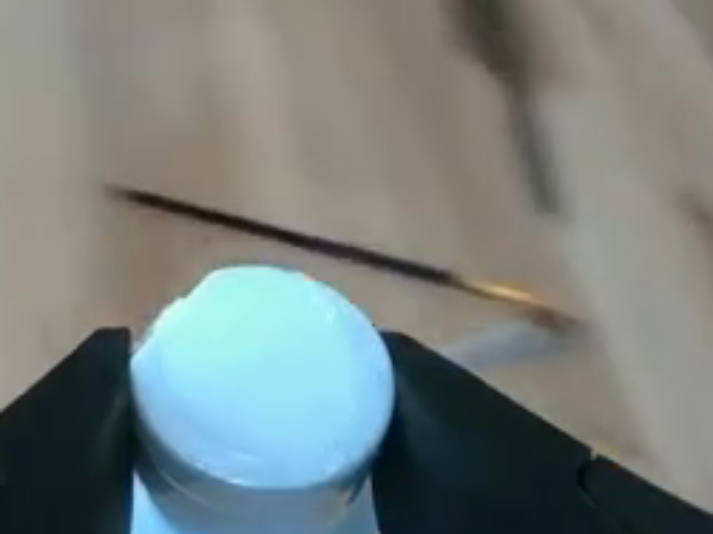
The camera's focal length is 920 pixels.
Q: Tell me: point (387, 78) or the small white-capped bottle at (248, 458), which is nearer the camera? Reply in plain English.
A: The small white-capped bottle at (248, 458) is closer to the camera.
Q: Give me the range from the camera to point (382, 188). Reply in plain English.
A: Roughly 0.344 metres.
Q: Of point (234, 475) and point (535, 106), which lies nearer to the camera? Reply in plain English.
A: I'd say point (234, 475).
Q: I need to know if point (401, 433) is closer than 0.2 metres to the camera.
A: Yes.
Q: Point (455, 35) — depth? Reply in plain English.
A: Approximately 0.389 metres.
Q: Range to point (316, 95)? Reply in plain English.
A: 0.365 metres.
